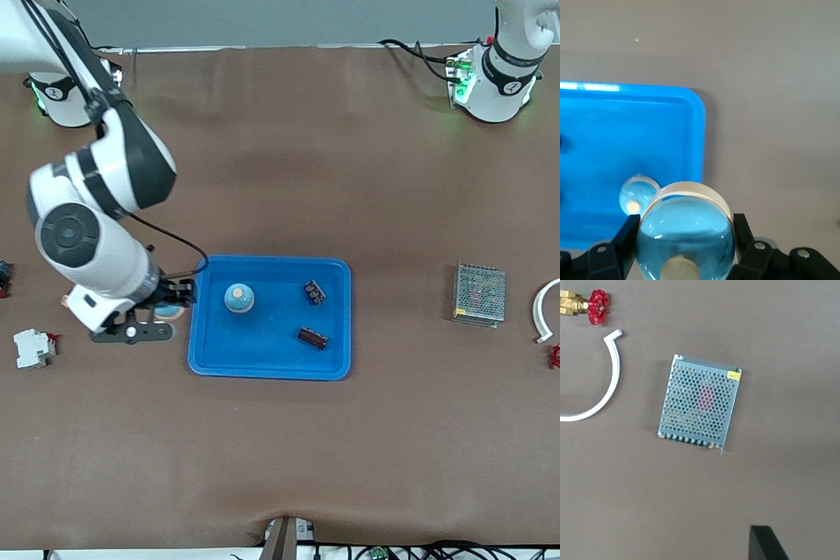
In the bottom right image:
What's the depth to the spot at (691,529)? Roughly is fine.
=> 682mm
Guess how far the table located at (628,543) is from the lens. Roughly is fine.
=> 680mm
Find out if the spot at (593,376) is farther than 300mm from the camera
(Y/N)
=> Y
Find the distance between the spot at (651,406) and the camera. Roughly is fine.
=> 637mm
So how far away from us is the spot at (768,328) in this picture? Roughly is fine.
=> 626mm
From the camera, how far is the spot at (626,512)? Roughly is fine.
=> 669mm
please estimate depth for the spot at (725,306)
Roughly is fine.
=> 615mm
